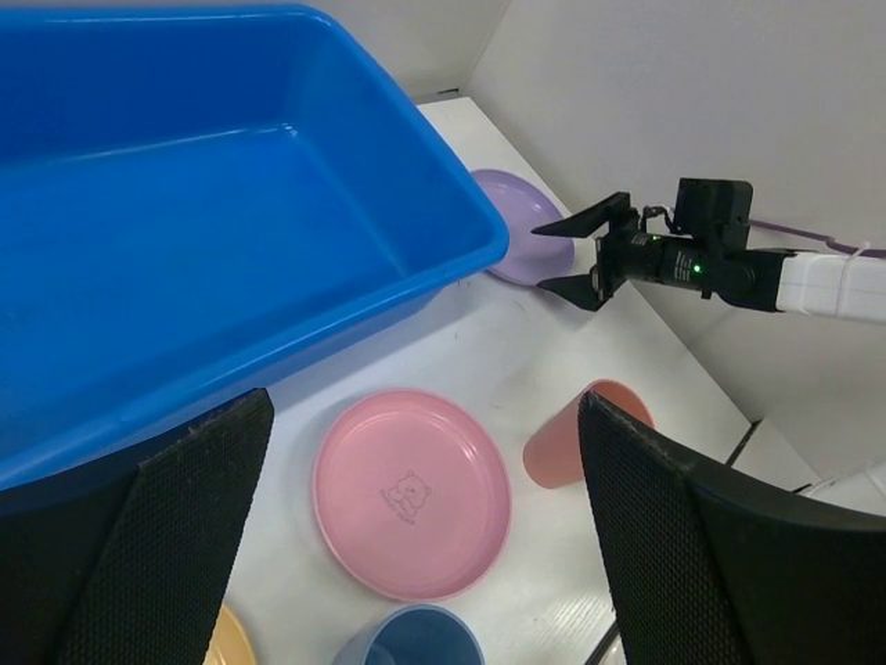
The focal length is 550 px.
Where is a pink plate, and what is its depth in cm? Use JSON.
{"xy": [410, 477], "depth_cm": 52.9}
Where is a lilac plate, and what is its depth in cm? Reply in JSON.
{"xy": [533, 259], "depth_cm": 77.5}
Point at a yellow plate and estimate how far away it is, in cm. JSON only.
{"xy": [229, 644], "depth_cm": 39.3}
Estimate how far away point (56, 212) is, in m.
0.51
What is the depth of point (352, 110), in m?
0.63
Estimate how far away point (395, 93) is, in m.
0.59
